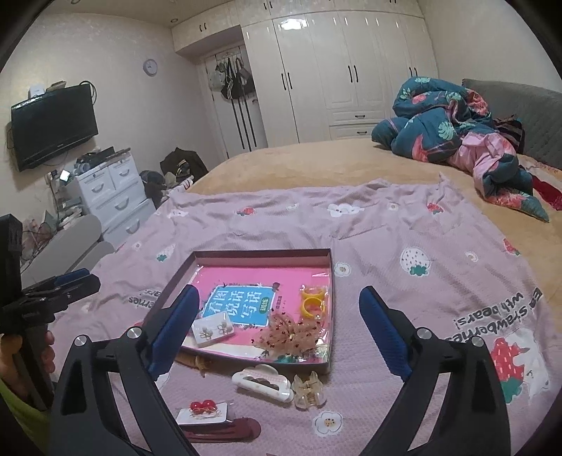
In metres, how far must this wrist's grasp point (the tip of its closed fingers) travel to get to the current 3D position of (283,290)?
0.254

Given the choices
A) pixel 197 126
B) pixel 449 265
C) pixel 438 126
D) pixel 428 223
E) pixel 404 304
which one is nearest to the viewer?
pixel 404 304

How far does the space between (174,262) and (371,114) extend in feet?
8.595

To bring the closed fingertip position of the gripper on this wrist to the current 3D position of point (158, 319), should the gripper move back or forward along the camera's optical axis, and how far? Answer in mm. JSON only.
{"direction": "back", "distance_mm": 53}

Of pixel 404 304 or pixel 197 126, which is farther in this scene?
pixel 197 126

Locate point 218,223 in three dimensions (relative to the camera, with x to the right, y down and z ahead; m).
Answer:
(-0.178, -0.019, 0.616)

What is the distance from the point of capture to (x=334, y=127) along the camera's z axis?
234.6cm

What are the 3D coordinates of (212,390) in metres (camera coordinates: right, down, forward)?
(-0.091, 0.217, 0.222)

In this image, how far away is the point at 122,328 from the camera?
321 millimetres

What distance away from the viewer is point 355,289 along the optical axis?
33.7 centimetres

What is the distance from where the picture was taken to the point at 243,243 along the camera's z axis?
50.4cm

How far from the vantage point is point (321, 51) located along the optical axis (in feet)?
5.993

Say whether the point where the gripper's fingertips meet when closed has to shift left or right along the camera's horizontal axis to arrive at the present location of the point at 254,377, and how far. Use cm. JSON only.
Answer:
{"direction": "left", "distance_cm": 3.2}

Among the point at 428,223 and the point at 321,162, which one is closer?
the point at 428,223

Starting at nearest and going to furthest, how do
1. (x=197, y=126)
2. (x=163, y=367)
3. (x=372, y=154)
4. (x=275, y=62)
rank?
(x=163, y=367), (x=372, y=154), (x=275, y=62), (x=197, y=126)

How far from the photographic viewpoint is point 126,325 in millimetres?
330

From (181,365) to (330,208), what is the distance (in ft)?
1.656

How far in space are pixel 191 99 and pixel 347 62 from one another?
2.186 meters

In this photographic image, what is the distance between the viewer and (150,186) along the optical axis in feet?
5.047

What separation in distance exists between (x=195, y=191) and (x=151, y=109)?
1.754m

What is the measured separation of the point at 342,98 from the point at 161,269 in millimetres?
2569

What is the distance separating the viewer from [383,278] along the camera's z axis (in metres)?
0.329

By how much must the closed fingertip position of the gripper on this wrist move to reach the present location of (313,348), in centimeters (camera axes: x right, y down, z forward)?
(4.0, 10.4, 9.7)

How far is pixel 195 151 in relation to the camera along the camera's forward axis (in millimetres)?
2739

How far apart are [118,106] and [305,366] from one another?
2.378 m

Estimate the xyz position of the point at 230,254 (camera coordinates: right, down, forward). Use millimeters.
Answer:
(-102, 52, 448)
